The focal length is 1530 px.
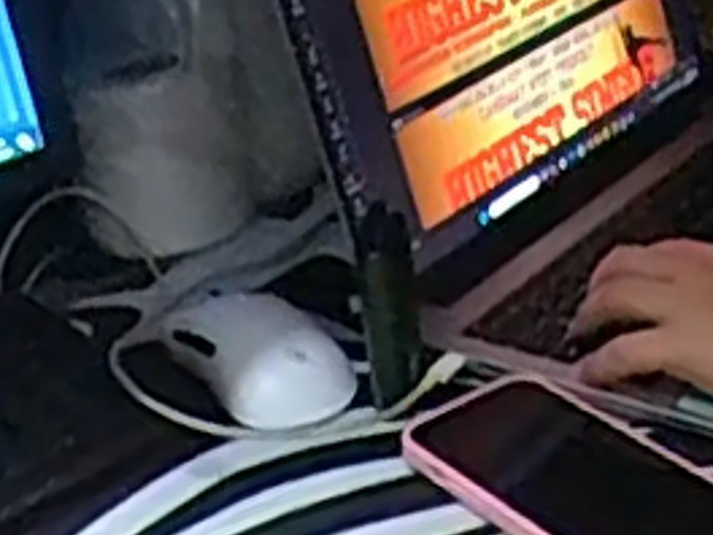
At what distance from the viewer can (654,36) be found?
3.083 ft

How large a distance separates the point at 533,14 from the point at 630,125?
0.107 metres

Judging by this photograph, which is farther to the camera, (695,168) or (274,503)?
(695,168)

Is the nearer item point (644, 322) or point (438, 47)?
point (644, 322)

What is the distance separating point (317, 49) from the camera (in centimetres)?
73.2

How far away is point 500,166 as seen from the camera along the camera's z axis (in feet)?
2.696

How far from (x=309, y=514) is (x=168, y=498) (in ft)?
0.203

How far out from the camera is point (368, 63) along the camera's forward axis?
0.756m

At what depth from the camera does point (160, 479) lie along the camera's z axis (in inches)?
25.98

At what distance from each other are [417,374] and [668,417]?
12.1 cm

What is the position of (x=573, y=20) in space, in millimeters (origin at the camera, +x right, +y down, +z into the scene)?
(127, -144, 883)

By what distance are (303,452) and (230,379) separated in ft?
0.200

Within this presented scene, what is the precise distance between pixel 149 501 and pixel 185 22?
29.8 centimetres

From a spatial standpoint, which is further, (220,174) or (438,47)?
(220,174)

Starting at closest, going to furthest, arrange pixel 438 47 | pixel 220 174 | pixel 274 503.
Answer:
pixel 274 503, pixel 438 47, pixel 220 174

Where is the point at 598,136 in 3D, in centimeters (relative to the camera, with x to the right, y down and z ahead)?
(14.3, -7.7, 89.4)

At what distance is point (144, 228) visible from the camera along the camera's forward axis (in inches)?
34.26

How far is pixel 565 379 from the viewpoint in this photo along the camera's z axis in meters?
0.678

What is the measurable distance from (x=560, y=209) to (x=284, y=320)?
197 mm

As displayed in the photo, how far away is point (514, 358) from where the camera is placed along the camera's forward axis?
2.302ft

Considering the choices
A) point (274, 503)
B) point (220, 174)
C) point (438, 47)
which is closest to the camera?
point (274, 503)

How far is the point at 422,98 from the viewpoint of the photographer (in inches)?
30.79

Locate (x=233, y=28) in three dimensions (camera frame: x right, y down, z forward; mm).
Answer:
(-68, -133, 851)
